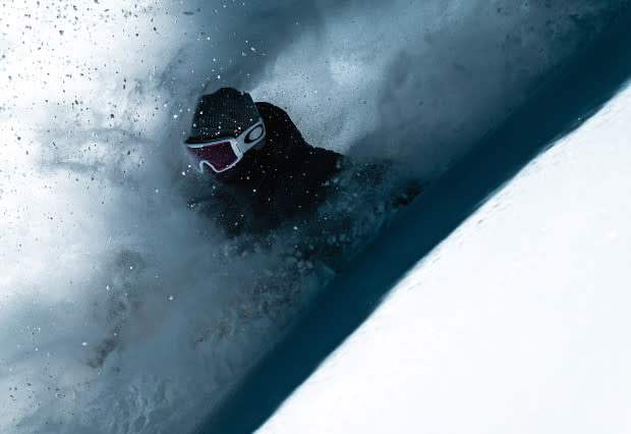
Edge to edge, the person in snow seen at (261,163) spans 0.41 m.
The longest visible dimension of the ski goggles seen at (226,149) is 0.22 m.
